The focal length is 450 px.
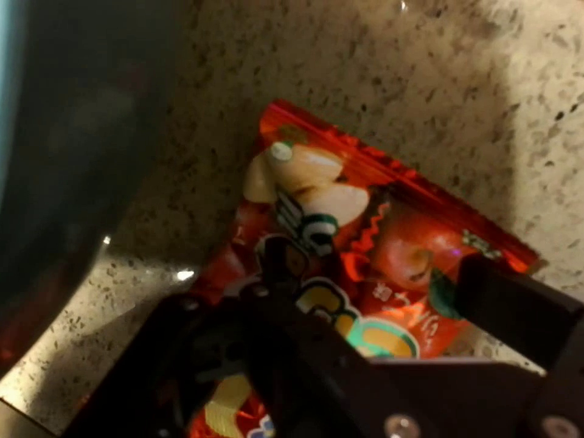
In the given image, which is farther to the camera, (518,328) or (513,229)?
(513,229)

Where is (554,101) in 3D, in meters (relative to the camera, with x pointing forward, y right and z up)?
(0.139, 0.082, 0.037)

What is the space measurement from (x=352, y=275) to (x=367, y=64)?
7.2 centimetres

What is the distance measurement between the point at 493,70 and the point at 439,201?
0.047 m

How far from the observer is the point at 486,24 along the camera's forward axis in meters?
0.140

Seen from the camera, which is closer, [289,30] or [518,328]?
[518,328]

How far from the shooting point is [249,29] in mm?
160

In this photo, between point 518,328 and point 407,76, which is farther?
point 407,76

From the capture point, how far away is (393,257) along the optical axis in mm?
137

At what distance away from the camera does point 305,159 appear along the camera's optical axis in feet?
0.451

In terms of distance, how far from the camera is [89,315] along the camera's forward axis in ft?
0.666

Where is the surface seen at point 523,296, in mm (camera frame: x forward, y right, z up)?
(122, 64, -21)

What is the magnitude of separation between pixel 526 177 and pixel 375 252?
5.6cm

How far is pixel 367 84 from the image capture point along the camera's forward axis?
0.153 m

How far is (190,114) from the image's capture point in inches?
6.77

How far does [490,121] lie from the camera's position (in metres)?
0.145

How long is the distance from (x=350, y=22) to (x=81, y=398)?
0.204m
